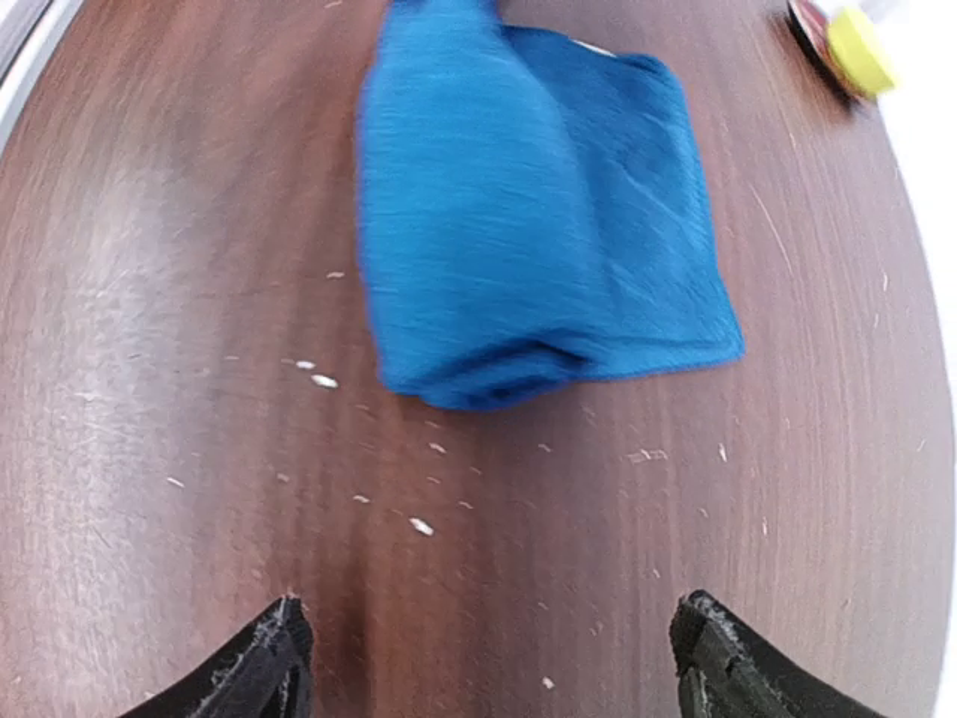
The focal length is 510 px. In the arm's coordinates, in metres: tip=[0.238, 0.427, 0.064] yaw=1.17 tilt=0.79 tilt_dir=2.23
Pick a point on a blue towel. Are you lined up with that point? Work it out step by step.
Blue towel: at (536, 235)
Going straight down, the gripper lands at: (414, 584)
Gap right in the image ≈ 0.011 m
Gap up in the image ≈ 0.086 m
Image right, in the arm's axes = (cos(yaw), sin(yaw)) = (cos(1.17), sin(1.17)) = (0.390, 0.921)
Image up, in the arm's axes = (-sin(yaw), cos(yaw)) = (-0.921, 0.390)
Move = gap right * image right + gap up * image up = 0.011 * (0.390, 0.921) + 0.086 * (-0.921, 0.390) = (-0.075, 0.044) m
Target = tip + move = (0.238, 0.427) + (-0.075, 0.044) = (0.163, 0.471) m
Distance to move = sqrt((-0.075)^2 + 0.044^2) = 0.087 m
Lined up (within 0.02 m)? 0.087 >= 0.02, so no
